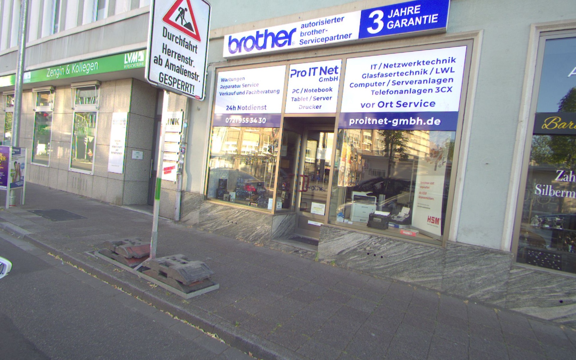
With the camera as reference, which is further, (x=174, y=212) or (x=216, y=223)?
(x=174, y=212)

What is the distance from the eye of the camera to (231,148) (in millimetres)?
6902

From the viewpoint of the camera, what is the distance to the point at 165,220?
6696mm

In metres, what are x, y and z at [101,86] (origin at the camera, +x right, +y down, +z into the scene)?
(-5.32, -2.77, 8.40)

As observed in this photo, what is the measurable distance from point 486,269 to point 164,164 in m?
6.43

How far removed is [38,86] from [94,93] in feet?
7.21

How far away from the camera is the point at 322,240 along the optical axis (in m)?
5.79

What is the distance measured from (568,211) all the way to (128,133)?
11.7 meters

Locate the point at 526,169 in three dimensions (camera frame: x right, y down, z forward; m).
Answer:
(2.91, -0.21, 3.64)

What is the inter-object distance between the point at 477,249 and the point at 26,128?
14255 millimetres

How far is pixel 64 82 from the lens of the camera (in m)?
9.02

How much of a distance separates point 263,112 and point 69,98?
7.55 metres

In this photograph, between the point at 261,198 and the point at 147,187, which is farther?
the point at 147,187

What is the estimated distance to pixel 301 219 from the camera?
605cm

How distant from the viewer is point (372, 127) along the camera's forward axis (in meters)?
4.55

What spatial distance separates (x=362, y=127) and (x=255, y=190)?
369 centimetres

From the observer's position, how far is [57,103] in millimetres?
9701

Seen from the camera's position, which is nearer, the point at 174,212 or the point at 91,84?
the point at 174,212

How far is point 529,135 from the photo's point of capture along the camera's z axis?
11.8ft

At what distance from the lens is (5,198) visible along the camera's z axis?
7.41m

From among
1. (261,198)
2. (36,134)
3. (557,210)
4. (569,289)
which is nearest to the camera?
(569,289)

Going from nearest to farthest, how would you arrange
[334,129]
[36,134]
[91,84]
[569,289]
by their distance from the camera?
[569,289]
[334,129]
[91,84]
[36,134]

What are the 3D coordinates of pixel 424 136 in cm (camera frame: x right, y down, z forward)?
(224, -82, 491)
